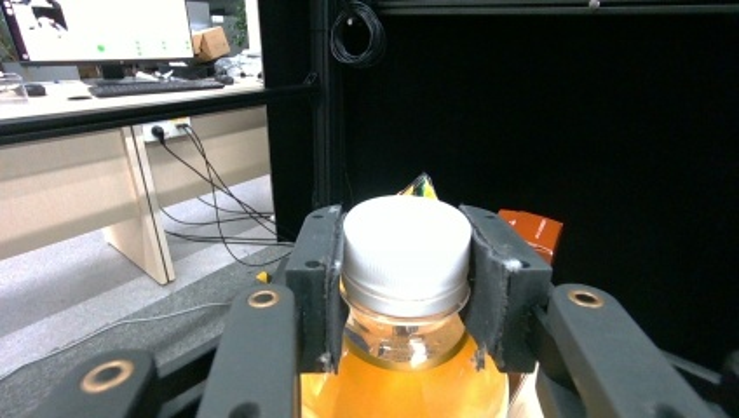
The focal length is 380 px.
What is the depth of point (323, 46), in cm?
116.7
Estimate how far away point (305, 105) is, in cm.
126.8
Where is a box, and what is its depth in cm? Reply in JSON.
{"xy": [211, 47], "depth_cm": 166.5}
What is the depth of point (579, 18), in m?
0.85
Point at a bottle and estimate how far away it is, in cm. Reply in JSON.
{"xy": [412, 373], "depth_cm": 7.7}
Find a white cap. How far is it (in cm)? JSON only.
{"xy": [412, 288], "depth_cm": 7.6}
